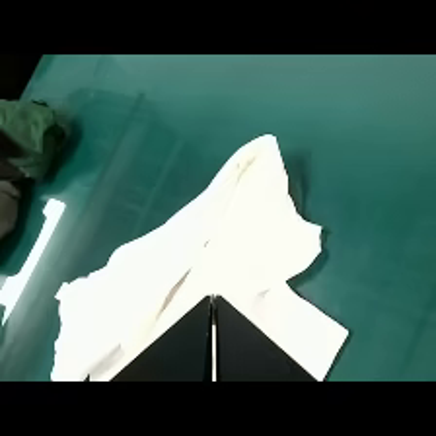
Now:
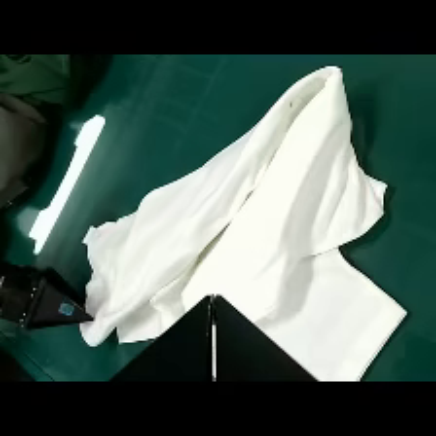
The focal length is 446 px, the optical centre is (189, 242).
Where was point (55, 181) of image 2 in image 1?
[25, 250]
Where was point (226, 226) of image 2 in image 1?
[187, 273]
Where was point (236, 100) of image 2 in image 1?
[191, 168]
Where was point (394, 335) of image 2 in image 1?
[341, 352]
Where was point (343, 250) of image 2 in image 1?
[290, 283]
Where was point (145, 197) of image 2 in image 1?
[113, 252]
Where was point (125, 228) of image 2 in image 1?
[96, 281]
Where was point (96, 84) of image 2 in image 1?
[65, 161]
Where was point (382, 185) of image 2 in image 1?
[318, 227]
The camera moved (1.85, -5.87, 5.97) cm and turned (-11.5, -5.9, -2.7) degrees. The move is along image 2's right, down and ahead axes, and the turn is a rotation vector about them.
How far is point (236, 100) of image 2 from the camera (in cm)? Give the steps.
Match in image 1: (191, 168)
Lens distortion: small
Corrected for the turn = (191, 168) rotated by (11.5, 5.9, 2.7) degrees = (245, 72)
Shift in y = 72 - 100 = -28 px
Pixels from centre = 72 - 242 = -170 px
Depth = (focal length * move down - pixels from centre * move ahead) / shift = (446 * (-5.87) - (-170) * 5.97) / (-28) = (-2618.02 - (-1014.9)) / (-28) = -1603.12 / (-28) = 57.3 cm
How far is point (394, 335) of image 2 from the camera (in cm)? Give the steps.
Match in image 1: (341, 352)
Lens distortion: small
Corrected for the turn = (341, 352) rotated by (11.5, 5.9, 2.7) degrees = (385, 271)
Shift in y = 271 - 335 = -64 px
Pixels from centre = 271 - 242 = 29 px
Depth = (focal length * move down - pixels from centre * move ahead) / shift = (446 * (-5.87) - 29 * 5.97) / (-64) = (-2618.02 - 173.13) / (-64) = -2791.15 / (-64) = 43.6 cm
